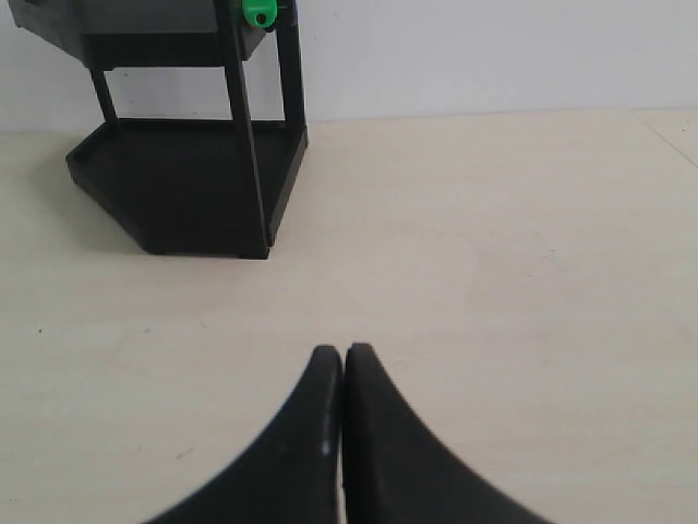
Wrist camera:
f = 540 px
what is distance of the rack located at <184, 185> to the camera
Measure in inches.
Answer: 21.0 in
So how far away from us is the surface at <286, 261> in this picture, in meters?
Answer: 0.447 m
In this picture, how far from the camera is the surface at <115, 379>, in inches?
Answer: 13.9 in
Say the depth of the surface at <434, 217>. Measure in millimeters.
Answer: 493 mm
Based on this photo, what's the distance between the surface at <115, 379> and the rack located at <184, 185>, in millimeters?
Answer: 233 mm
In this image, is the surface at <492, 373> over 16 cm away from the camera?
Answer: yes
